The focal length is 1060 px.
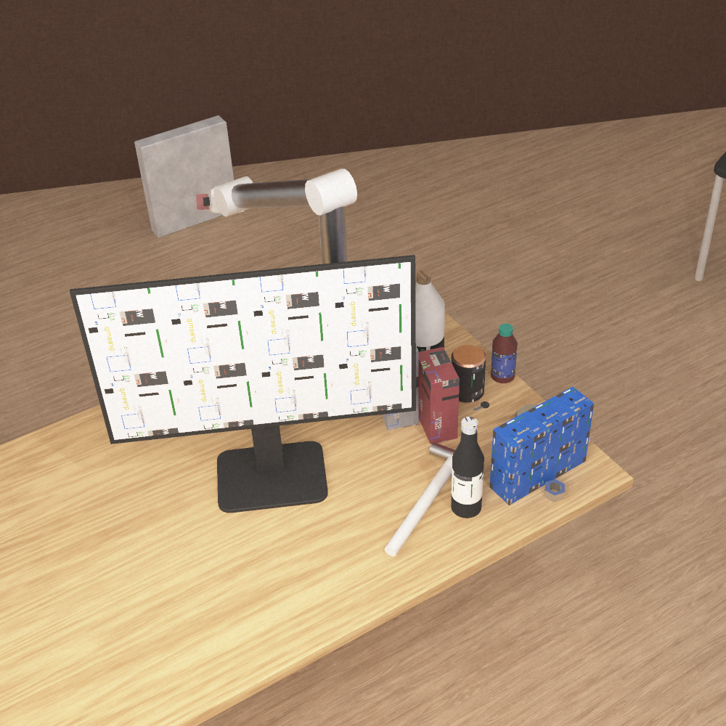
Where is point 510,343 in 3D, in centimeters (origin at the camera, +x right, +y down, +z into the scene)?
(31.8, -4.2, 230.1)

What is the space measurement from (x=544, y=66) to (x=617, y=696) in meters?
2.832

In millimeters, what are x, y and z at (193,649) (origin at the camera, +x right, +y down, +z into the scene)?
(-298, 503, 1871)

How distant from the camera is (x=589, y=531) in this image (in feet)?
9.783

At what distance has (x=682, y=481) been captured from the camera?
10.199 ft

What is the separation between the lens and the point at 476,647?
2.709 m

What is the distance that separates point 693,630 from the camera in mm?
2723

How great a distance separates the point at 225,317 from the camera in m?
1.890

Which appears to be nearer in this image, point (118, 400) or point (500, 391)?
point (118, 400)

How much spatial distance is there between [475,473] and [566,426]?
210mm

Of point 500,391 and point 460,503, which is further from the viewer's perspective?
point 500,391

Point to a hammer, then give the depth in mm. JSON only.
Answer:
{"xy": [423, 499], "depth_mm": 2081}

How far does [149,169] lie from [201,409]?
2168 millimetres

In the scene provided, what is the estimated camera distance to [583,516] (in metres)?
3.022

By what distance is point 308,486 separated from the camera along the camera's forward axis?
2139mm

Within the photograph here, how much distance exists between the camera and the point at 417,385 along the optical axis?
220.2 cm

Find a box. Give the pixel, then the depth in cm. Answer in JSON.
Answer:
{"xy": [540, 445], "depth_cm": 204.0}

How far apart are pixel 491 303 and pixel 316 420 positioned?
1811 millimetres

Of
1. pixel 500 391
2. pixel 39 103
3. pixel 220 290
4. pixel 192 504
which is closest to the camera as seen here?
pixel 220 290
